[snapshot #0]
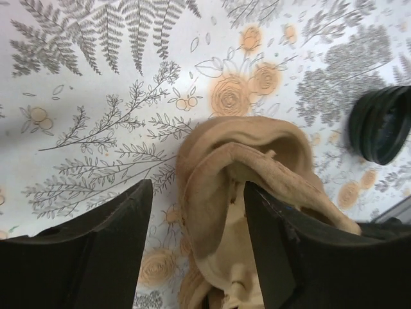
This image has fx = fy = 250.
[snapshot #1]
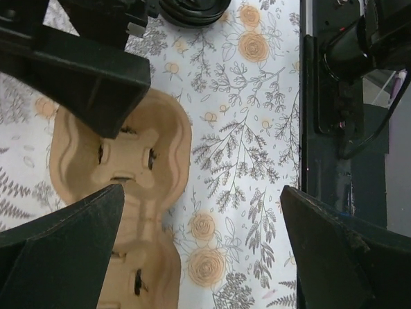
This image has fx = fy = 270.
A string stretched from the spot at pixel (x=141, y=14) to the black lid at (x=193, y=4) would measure 18 centimetres.
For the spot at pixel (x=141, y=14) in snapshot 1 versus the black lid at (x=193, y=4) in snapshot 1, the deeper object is the black lid at (x=193, y=4) in snapshot 1.
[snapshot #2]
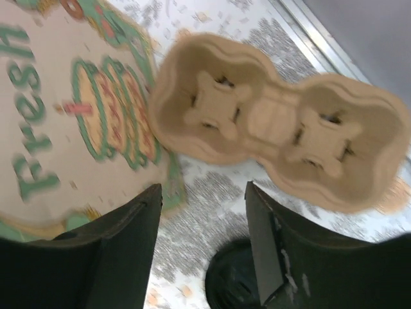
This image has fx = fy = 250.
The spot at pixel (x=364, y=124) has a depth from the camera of 22 centimetres.
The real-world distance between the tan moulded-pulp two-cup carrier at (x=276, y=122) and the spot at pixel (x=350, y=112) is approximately 7 centimetres.
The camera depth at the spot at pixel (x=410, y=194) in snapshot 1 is 37 centimetres.
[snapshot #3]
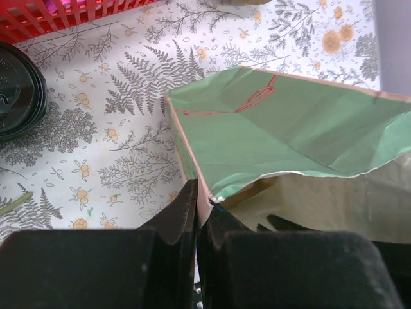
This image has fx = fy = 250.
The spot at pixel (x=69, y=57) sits 33 centimetres from the camera.
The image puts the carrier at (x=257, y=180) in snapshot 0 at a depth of 14 centimetres.
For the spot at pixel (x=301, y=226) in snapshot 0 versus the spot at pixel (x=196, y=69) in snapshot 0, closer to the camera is the spot at pixel (x=301, y=226) in snapshot 0.
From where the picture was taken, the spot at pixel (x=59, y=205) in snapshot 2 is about 13 centimetres away.
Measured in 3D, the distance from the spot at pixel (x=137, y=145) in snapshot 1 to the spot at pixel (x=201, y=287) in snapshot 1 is 16 centimetres.
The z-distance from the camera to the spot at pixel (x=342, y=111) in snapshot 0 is 29 centimetres.
